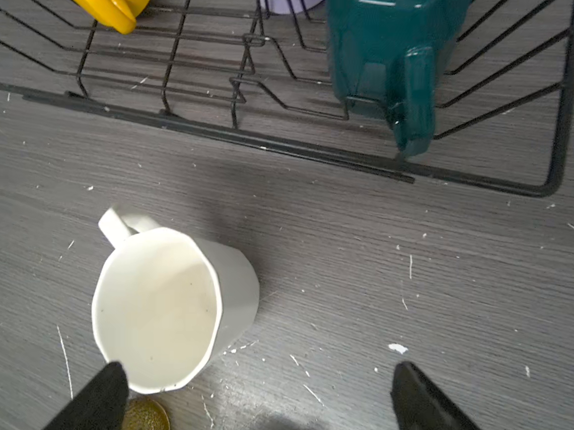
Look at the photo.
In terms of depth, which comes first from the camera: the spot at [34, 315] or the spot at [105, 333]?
the spot at [105, 333]
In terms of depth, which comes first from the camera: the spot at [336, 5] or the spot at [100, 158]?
the spot at [336, 5]
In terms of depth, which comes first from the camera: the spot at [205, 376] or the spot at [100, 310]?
the spot at [100, 310]
